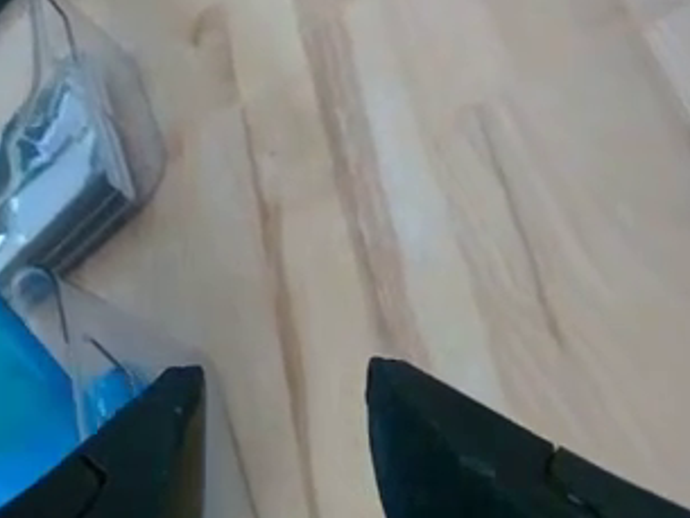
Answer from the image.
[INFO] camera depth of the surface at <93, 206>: 0.430 metres.
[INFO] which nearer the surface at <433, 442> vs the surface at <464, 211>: The surface at <433, 442>.
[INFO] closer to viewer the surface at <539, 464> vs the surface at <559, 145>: The surface at <539, 464>.
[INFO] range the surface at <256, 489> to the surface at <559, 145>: 0.192 metres.
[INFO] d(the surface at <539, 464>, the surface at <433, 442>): 0.012 metres.
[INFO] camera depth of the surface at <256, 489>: 0.324 metres.
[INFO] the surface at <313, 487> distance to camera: 0.311 metres.
